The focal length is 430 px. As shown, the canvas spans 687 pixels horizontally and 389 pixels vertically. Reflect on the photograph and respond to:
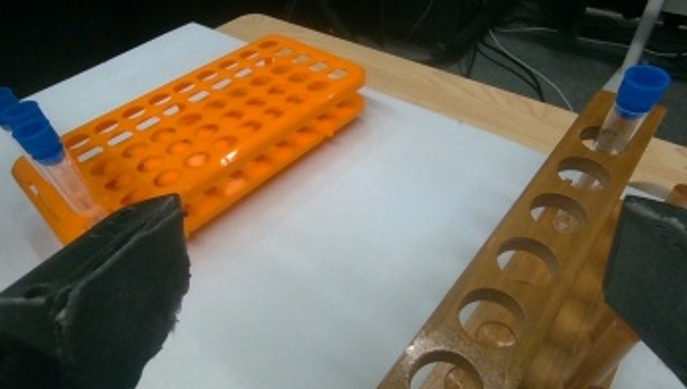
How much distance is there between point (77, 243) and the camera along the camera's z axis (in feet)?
0.22

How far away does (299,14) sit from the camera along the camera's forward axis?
1541 mm

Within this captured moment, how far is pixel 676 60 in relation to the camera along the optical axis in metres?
1.52

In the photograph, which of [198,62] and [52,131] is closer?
[52,131]

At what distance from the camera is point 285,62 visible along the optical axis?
1.205 ft

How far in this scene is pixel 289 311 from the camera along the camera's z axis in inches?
9.99

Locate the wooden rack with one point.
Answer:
(526, 277)

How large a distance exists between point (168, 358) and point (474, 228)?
0.660ft

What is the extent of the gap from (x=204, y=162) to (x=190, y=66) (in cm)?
23.6

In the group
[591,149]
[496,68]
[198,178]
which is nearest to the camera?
[591,149]

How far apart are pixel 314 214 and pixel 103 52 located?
103.4cm

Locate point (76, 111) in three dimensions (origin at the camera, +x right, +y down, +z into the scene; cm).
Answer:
(-26.9, -8.4, 43.3)

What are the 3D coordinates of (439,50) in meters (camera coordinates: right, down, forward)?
(0.367, -0.552, 1.624)

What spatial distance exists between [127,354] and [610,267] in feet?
0.29

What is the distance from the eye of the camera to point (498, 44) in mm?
1747

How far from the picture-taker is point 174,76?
0.46 meters

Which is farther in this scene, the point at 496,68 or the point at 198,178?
the point at 496,68

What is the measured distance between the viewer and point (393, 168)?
33.1 cm
